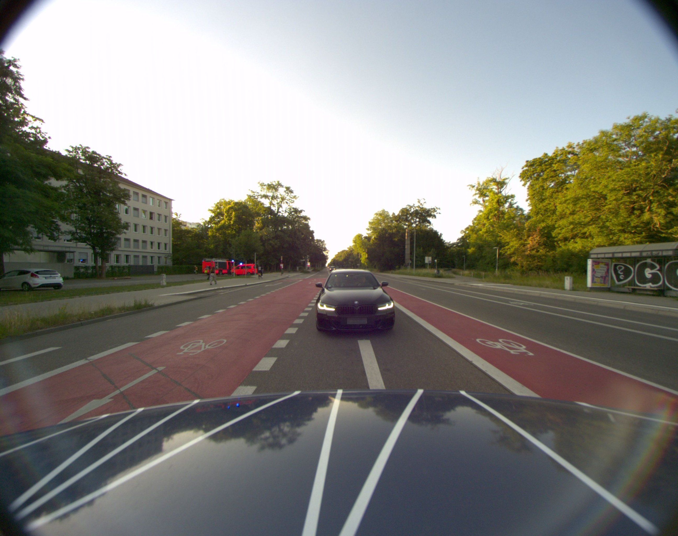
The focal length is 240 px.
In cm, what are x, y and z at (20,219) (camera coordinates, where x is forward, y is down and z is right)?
(1320, -283, -1776)

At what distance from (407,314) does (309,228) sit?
169ft

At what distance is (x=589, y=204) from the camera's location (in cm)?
2456

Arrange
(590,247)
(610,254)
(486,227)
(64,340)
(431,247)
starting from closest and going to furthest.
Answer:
(64,340) < (610,254) < (590,247) < (486,227) < (431,247)

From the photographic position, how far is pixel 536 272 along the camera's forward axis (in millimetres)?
28727

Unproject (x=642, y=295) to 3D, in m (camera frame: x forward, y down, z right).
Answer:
(14.39, 1.50, 18.27)

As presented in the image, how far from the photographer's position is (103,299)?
1189 centimetres

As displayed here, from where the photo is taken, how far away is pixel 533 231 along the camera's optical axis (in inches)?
1182

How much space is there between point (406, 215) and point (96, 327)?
216 ft

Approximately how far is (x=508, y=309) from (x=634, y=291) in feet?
39.8

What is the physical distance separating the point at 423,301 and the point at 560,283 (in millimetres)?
14999

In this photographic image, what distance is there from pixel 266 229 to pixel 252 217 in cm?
1192

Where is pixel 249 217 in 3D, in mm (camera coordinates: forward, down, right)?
(58732, -13183, -22441)

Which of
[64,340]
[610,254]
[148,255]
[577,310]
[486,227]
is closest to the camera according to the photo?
[64,340]

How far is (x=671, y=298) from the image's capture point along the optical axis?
13000mm

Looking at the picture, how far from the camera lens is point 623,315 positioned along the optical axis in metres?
9.03

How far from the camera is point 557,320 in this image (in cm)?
784

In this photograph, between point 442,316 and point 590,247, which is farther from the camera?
point 590,247

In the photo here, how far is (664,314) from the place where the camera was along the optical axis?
28.4 feet

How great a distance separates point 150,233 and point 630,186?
75.0 m

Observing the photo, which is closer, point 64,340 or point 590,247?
point 64,340

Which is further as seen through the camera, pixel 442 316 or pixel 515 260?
pixel 515 260

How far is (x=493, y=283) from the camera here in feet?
81.1
